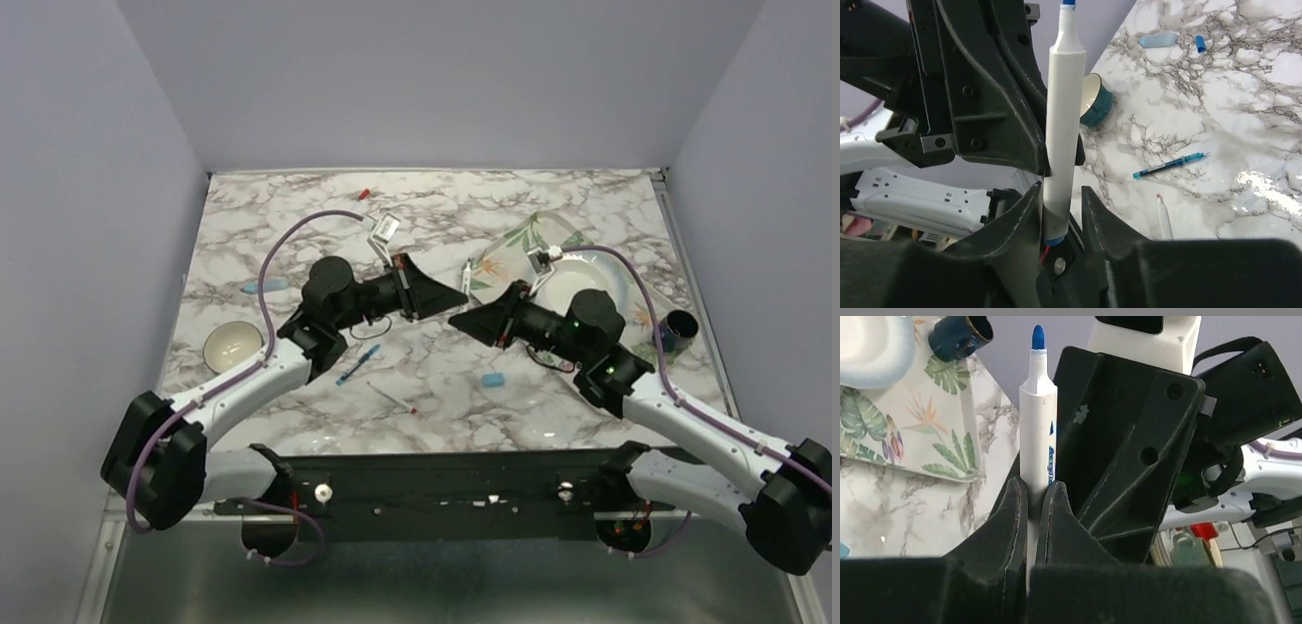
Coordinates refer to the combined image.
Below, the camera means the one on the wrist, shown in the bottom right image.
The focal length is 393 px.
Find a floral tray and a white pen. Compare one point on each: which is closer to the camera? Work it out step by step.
Floral tray: at (856, 432), depth ≈ 41.3 cm
White pen: at (1037, 417), depth ≈ 12.3 cm
Comparison: 12.3 < 41.3
Closer: white pen
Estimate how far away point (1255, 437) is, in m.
0.258
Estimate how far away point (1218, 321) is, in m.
0.676
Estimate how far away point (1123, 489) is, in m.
0.170
